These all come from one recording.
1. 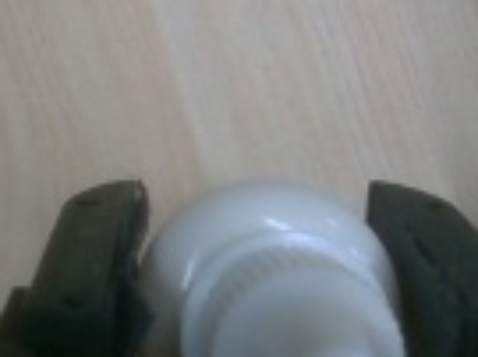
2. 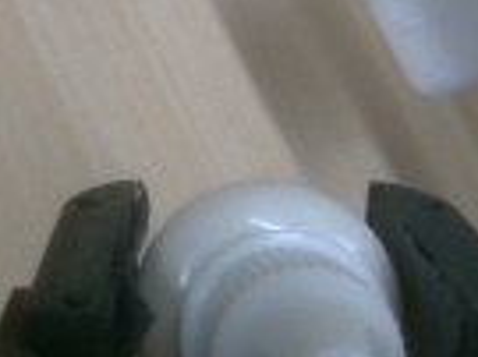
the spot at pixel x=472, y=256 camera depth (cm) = 8.7
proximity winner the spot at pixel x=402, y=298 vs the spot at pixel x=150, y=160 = spot at pixel x=402, y=298
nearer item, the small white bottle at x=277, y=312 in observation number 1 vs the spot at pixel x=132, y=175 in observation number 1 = small white bottle at x=277, y=312 in observation number 1
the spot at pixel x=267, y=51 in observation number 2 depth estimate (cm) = 20.8
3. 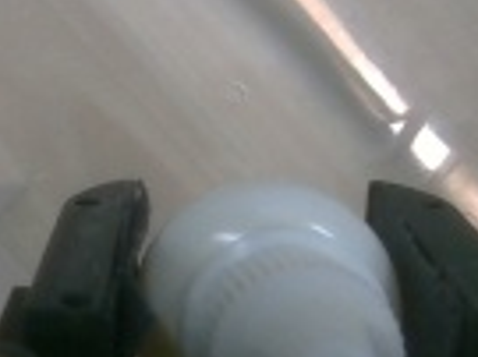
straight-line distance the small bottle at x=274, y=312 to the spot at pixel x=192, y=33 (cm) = 12.7
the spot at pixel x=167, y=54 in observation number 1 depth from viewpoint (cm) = 15.7
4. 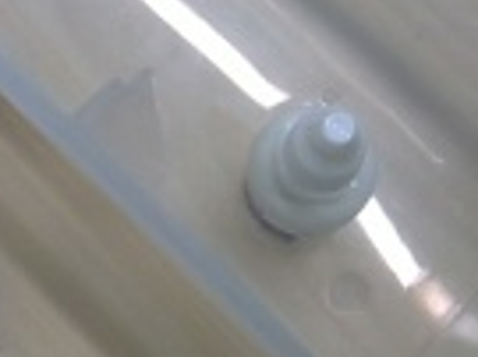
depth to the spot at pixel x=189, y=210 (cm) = 23.3
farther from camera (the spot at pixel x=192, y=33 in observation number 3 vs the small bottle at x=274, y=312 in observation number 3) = spot at pixel x=192, y=33 in observation number 3
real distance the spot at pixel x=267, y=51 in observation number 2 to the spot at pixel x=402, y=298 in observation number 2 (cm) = 12.7
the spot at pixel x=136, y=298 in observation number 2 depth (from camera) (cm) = 8.7
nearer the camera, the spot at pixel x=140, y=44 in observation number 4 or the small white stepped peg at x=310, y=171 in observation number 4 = small white stepped peg at x=310, y=171 in observation number 4
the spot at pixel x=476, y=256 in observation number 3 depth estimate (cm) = 8.7
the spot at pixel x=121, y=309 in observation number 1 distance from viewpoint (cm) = 8.0
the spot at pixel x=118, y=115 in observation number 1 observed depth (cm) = 15.4
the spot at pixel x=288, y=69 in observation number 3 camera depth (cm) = 19.3
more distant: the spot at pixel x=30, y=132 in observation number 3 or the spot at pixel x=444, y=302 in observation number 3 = spot at pixel x=30, y=132 in observation number 3
